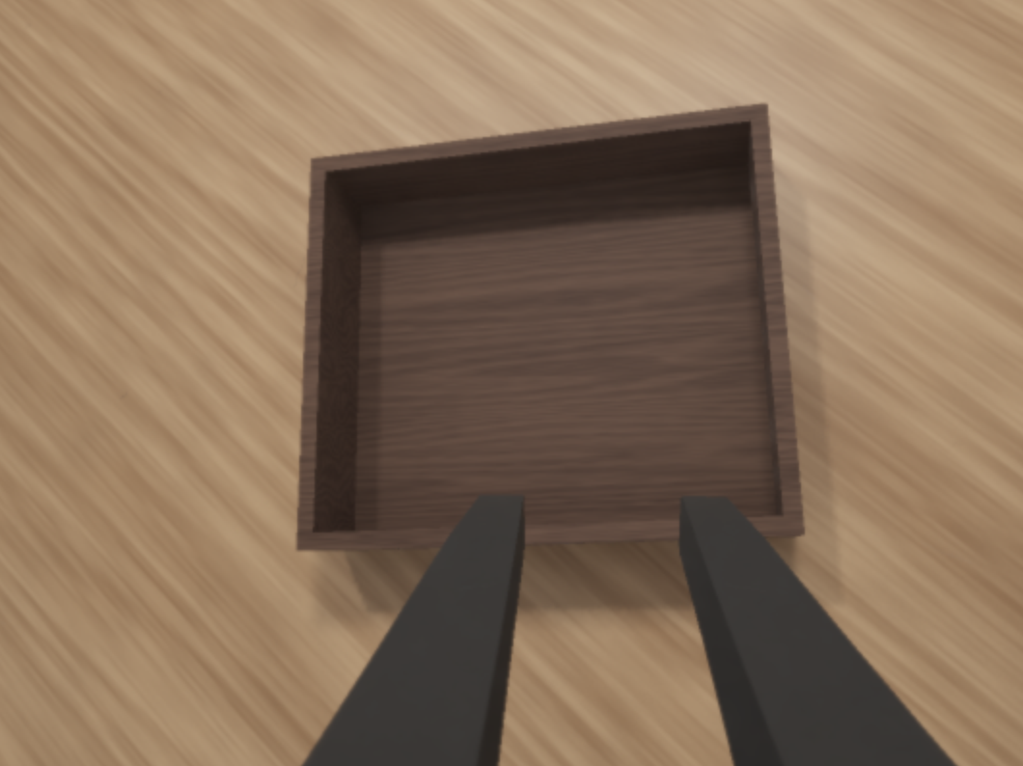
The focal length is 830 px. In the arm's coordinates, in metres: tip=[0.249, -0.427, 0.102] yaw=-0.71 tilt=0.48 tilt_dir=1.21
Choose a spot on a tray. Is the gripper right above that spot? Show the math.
Tray: pixel (547, 334)
Going straight down, the gripper lands at: (653, 533)
Gap right in the image ≈ -0.037 m
Gap up in the image ≈ 0.066 m
Image right, in the arm's axes = (cos(yaw), sin(yaw)) = (cos(-0.71), sin(-0.71)) = (0.758, -0.652)
Image up, in the arm's axes = (-sin(yaw), cos(yaw)) = (0.652, 0.758)
Move = gap right * image right + gap up * image up = -0.037 * (0.758, -0.652) + 0.066 * (0.652, 0.758) = (0.015, 0.074) m
Goal = tip + move = (0.249, -0.427) + (0.015, 0.074) = (0.264, -0.353) m
Length of the move = sqrt(0.015^2 + 0.074^2) = 0.076 m
Lined up (within 0.02 m)? 0.076 >= 0.02, so no
